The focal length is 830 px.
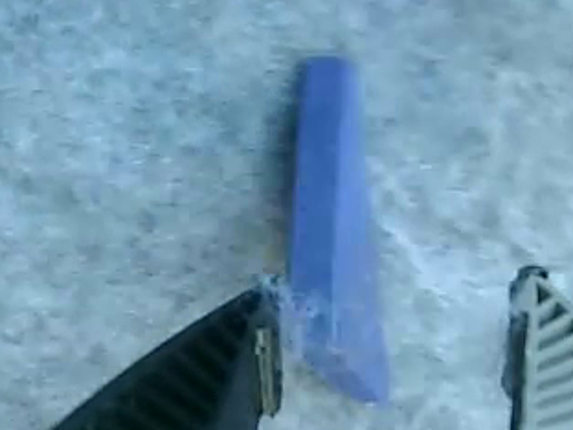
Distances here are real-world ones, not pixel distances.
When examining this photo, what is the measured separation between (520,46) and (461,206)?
1.15 inches

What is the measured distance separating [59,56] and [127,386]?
0.188ft

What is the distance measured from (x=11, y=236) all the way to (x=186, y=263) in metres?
0.03

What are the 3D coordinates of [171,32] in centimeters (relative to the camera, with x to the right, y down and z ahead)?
(-1.8, -2.9, 13.2)

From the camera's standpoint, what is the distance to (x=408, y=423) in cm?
16.0

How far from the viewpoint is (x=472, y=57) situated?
13.6 cm

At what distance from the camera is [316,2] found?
13.2 cm

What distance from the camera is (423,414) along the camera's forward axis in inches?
6.29

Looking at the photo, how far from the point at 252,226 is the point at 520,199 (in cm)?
4.7

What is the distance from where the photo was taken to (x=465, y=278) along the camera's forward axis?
150mm

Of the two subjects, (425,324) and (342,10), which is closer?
(342,10)

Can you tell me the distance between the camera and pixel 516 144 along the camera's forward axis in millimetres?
142

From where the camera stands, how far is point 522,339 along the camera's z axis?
111 mm

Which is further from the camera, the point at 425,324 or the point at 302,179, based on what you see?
the point at 425,324

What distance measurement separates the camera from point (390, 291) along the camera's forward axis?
15.0cm

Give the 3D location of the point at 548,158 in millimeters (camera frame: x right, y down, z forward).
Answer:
(45, -10, 143)

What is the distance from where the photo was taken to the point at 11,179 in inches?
5.50

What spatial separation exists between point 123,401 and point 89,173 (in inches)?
1.98

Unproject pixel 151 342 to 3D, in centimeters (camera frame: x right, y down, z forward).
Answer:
(-2.4, 2.3, 15.2)

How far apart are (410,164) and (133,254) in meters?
0.05

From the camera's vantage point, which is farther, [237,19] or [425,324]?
[425,324]
